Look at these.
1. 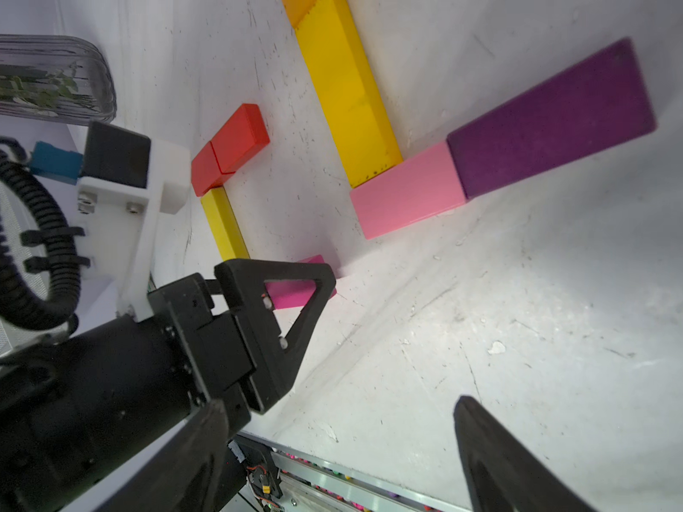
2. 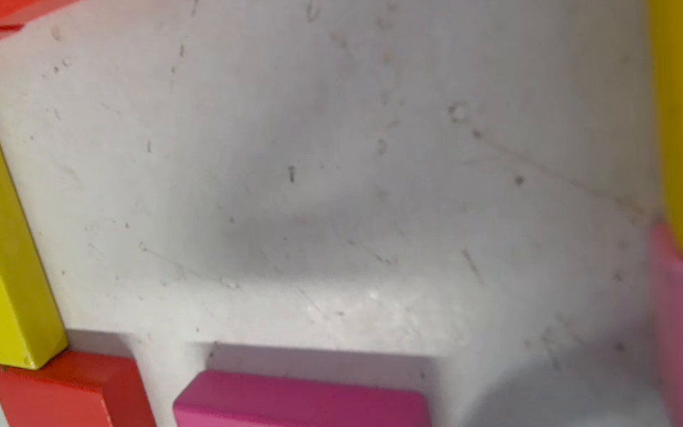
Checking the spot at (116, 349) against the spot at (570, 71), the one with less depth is the spot at (570, 71).
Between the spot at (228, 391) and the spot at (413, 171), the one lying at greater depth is the spot at (228, 391).
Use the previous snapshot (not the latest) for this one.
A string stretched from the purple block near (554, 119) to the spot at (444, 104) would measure 5 centimeters.
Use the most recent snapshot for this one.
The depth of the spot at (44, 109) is 12 centimeters.
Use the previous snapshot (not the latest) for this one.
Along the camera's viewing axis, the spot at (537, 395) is 15 centimeters out.
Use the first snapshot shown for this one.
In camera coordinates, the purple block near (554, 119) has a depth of 10 centimeters.
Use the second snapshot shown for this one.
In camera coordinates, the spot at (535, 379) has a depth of 10 centimeters.
